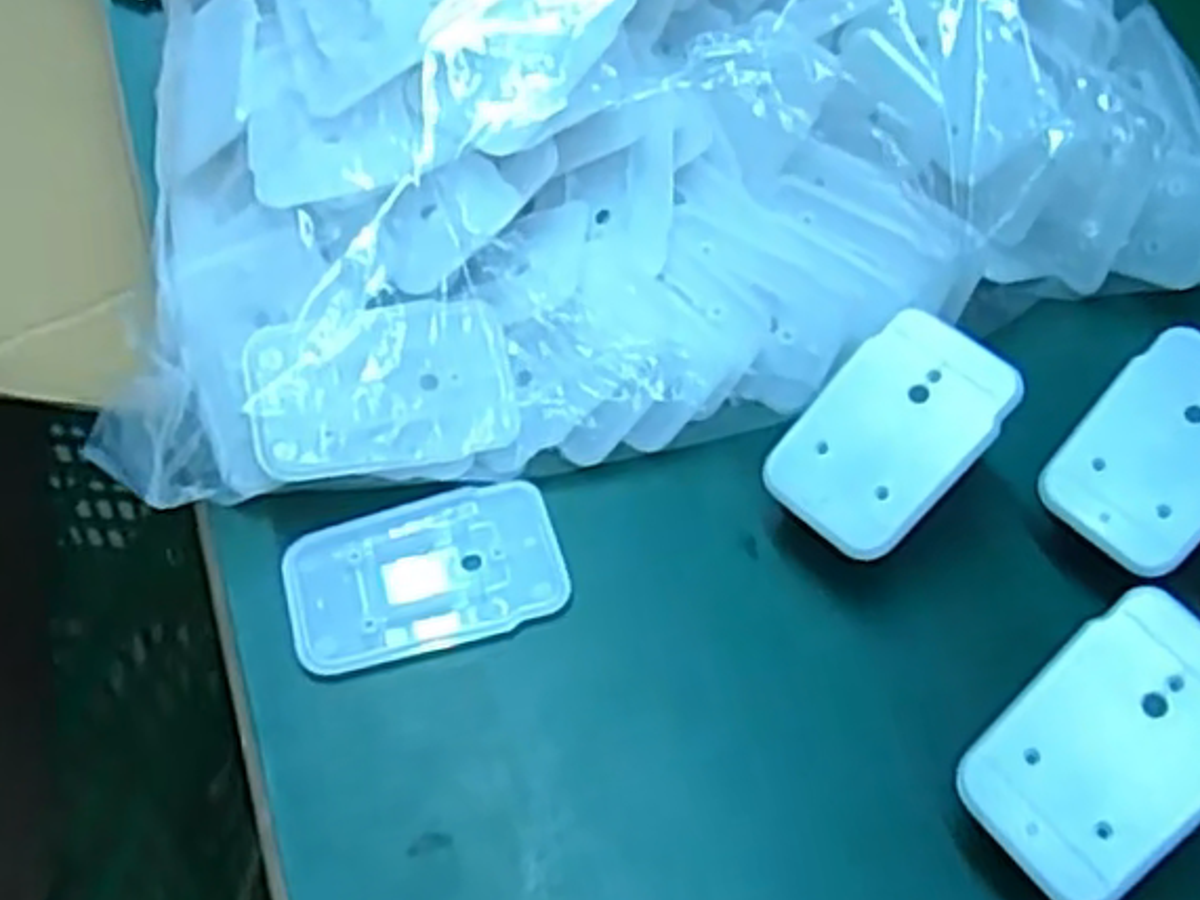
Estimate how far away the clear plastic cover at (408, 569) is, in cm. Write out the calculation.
Edges: (287, 614), (558, 542)
Real size ≈ 7.5 cm
Size in pixels = √((558 − 287)² + (614 − 542)²) = 280 px
Focal length ≈ 1240 px
Distance = focal length × real size / size in pixels = 1240 × 7.5 / 280 = 33.2 cm
